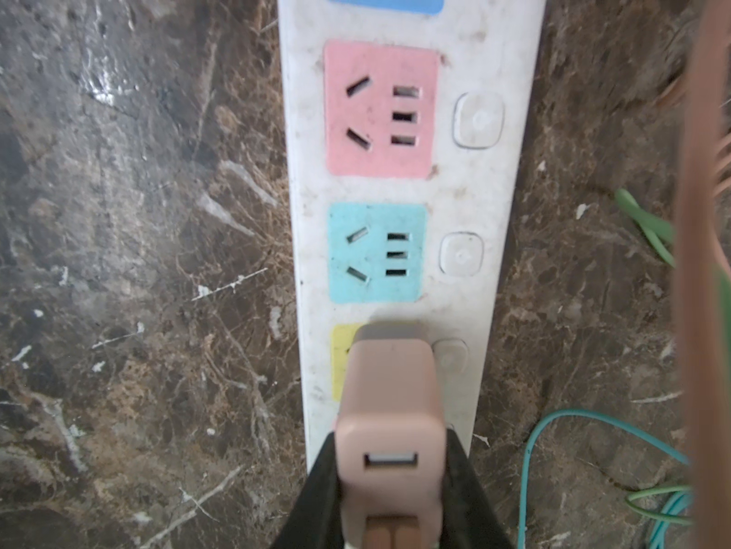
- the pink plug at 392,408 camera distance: 7.2 centimetres.
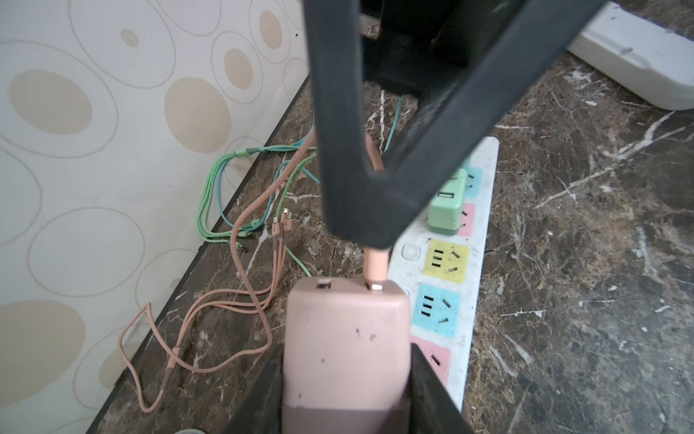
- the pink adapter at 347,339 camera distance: 7.5 centimetres.
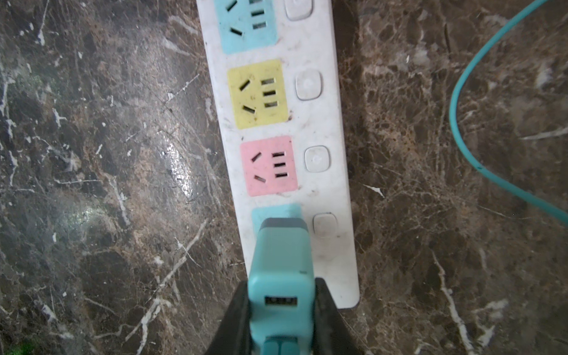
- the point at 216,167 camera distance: 16.6 centimetres.
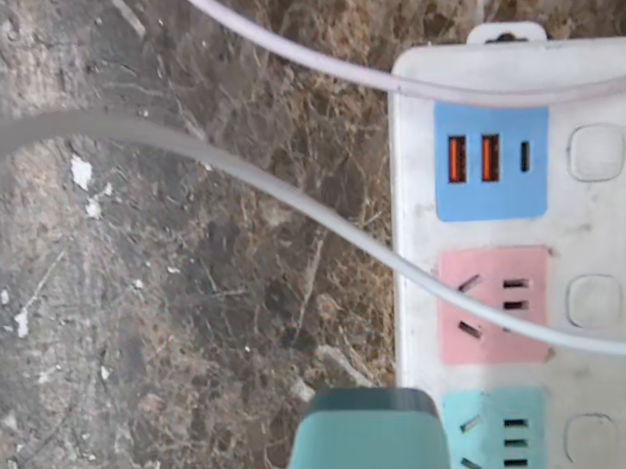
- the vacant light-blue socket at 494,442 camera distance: 17.5 centimetres.
